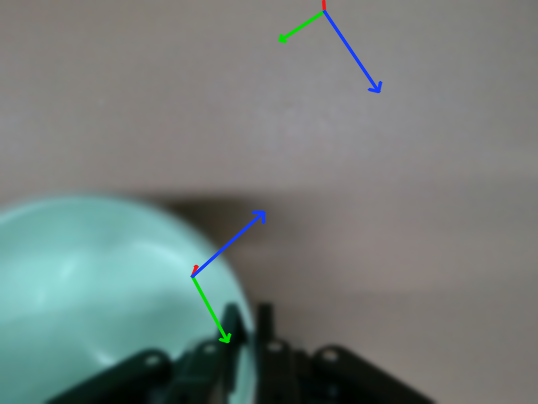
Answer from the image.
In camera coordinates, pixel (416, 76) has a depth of 16.8 centimetres.
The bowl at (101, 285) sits 17.5 centimetres from the camera.
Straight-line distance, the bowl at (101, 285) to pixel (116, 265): 1.4 centimetres.
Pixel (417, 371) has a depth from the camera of 18.8 centimetres.
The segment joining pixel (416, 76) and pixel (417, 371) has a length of 16.6 centimetres.
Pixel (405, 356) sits 18.7 centimetres from the camera.
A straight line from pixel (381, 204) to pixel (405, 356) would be 9.1 centimetres long.
